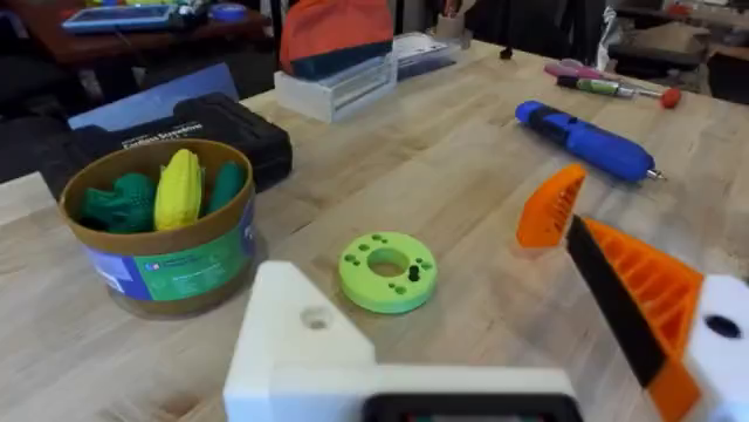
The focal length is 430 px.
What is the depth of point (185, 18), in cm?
135.9
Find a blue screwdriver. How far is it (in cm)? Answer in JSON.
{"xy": [606, 150], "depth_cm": 52.4}
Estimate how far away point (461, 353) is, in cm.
33.1
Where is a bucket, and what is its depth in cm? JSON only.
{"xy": [176, 270], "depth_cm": 31.0}
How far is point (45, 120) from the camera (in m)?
1.462
